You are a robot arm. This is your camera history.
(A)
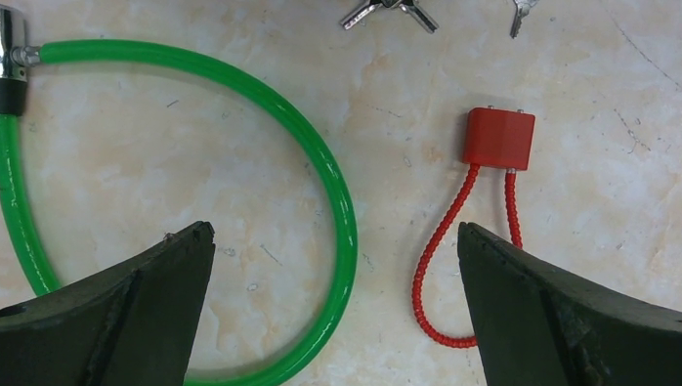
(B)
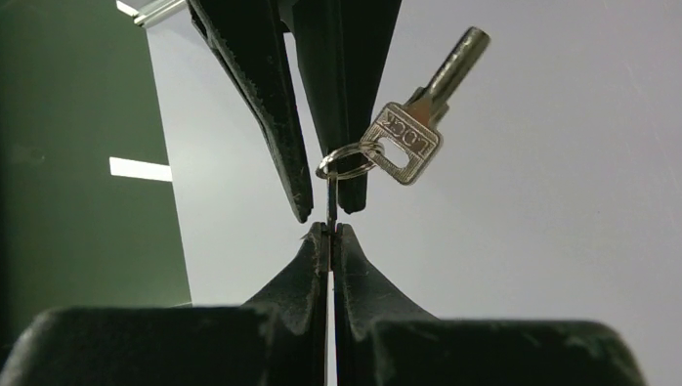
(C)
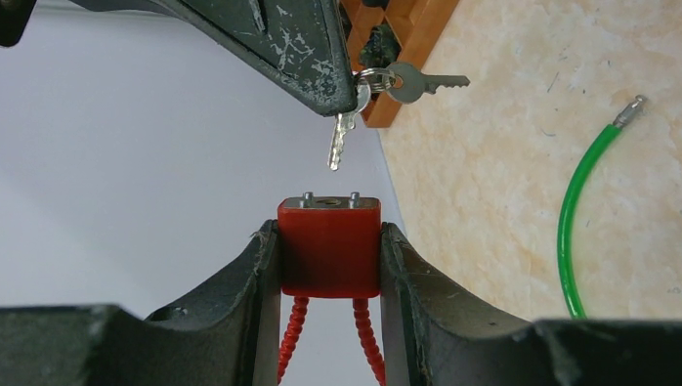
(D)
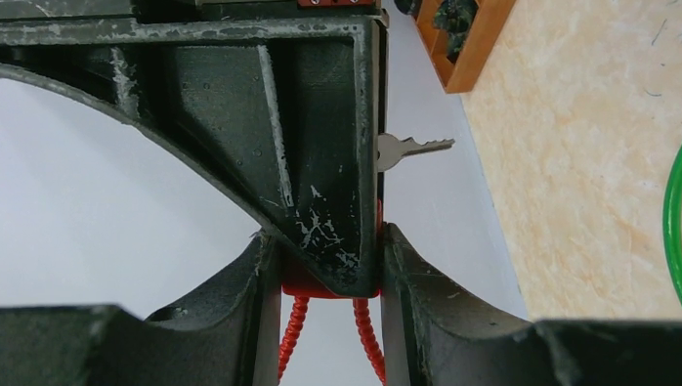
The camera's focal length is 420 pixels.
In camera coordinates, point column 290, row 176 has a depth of 11.1 centimeters.
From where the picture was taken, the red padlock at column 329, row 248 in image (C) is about 13.2 centimeters away.
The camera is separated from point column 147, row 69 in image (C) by 74.3 centimeters.
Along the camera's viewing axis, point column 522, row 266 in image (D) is 66.2 centimeters out.
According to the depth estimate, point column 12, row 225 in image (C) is 59.2 centimeters from the camera.
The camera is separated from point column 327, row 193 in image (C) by 76.9 centimeters.
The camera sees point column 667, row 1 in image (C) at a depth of 34.5 centimeters.
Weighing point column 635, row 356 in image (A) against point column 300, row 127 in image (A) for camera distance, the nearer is point column 635, row 356 in image (A).
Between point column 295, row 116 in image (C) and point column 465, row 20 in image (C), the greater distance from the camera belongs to point column 295, row 116 in image (C).
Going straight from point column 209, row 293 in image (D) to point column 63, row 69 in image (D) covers 7.1 centimeters.
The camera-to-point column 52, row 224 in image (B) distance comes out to 173.0 centimeters.
